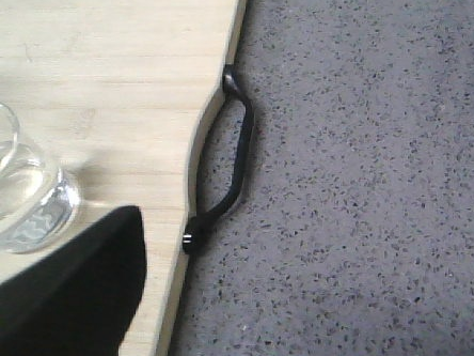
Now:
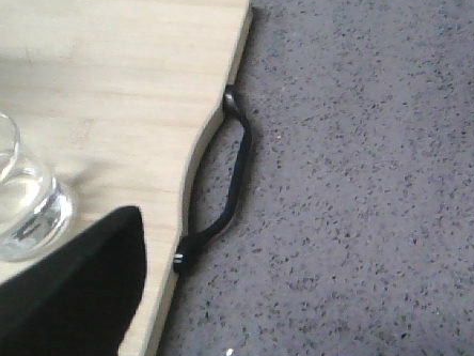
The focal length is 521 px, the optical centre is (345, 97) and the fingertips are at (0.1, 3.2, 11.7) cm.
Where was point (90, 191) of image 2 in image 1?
[96, 179]
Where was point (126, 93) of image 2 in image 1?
[126, 81]
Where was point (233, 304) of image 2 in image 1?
[245, 280]
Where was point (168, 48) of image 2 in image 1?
[164, 33]
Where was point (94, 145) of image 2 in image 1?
[97, 134]
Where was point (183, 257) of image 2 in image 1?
[192, 237]
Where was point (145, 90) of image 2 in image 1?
[144, 76]
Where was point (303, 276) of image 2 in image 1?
[313, 248]
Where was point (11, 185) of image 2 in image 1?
[15, 177]
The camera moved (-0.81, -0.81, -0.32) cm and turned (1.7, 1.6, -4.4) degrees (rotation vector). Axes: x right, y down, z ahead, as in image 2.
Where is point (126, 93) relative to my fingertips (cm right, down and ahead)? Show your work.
Same point in image 1: (126, 81)
Lens distortion: small
Corrected for the turn = (126, 81) rotated by (-1.7, -1.6, 4.4) degrees = (110, 79)
Parallax in x = 110 − 126 = -16 px
Pixels from centre = 110 − 345 = -235 px
Depth = (focal length × move right − pixels from centre × move ahead) / parallax = (521 × (-0.81) − (-235) × (-0.32)) / (-16) = (-422.01 − 75.2) / (-16) = -497.21 / (-16) = 31.1 cm
Right of the camera = (x − centre x) × depth / focal length = (126 − 345) × 31.1 / 521 = -13.1 cm
Down from the camera = (y − centre y) × depth / focal length = (93 − 97) × 31.1 / 521 = -0.2 cm
Offset = (right, down, depth) − fingertips = (-13.1, -0.2, 31.1) − (0.1, 3.2, 11.7) = (-13.2, -3.4, 19.4) cm
Between the fingers? no
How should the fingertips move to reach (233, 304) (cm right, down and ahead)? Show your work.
Same point in image 1: (245, 280)
Lens distortion: small
Corrected for the turn = (245, 280) rotated by (-1.7, -1.6, 4.4) degrees = (214, 290)
Parallax in x = 214 − 233 = -19 px
Pixels from centre = 214 − 345 = -131 px
Depth = (focal length × move right − pixels from centre × move ahead) / parallax = (521 × (-0.81) − (-131) × (-0.32)) / (-19) = (-422.01 − 41.92) / (-19) = -463.93 / (-19) = 24.4 cm
Right of the camera = (x − centre x) × depth / focal length = (233 − 345) × 24.4 / 521 = -5.2 cm
Down from the camera = (y − centre y) × depth / focal length = (304 − 97) × 24.4 / 521 = 9.7 cm
Offset = (right, down, depth) − fingertips = (-5.2, 9.7, 24.4) − (0.1, 3.2, 11.7) = (-5.3, 6.5, 12.7) cm
Between the fingers? no
